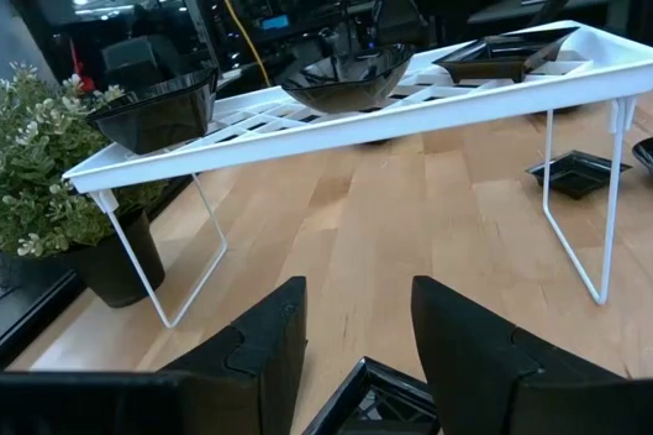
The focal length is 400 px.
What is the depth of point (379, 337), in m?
0.281
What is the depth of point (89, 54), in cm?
357.0
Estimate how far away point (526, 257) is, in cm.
31.4
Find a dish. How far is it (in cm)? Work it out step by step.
Location: (345, 84)
Edges: (289, 94), (403, 72)
Apparent size = sqrt((403 - 289)^2 + (94 - 72)^2) = 116 px
True size ≈ 7.0 cm
Distance = focal length * true size / apparent size = 400 * 7.0 / 116 = 24.1 cm
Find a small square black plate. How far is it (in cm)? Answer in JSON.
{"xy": [580, 171], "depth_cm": 36.3}
